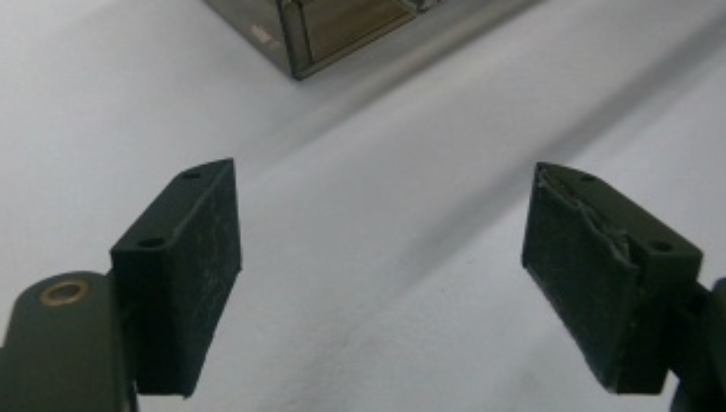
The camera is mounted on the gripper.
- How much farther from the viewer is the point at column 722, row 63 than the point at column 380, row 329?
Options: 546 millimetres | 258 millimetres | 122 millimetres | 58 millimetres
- 58 millimetres
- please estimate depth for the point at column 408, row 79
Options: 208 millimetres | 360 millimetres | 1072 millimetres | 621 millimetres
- 208 millimetres
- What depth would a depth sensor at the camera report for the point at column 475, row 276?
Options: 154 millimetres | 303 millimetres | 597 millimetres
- 154 millimetres
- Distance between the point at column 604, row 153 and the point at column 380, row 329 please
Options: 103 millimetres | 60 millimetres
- 103 millimetres
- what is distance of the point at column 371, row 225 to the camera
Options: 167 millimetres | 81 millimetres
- 167 millimetres
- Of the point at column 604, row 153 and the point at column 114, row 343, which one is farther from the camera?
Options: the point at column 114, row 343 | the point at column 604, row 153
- the point at column 604, row 153
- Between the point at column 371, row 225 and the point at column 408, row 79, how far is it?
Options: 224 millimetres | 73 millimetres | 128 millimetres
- 73 millimetres
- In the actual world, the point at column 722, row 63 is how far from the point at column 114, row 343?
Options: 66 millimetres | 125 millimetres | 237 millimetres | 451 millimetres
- 237 millimetres
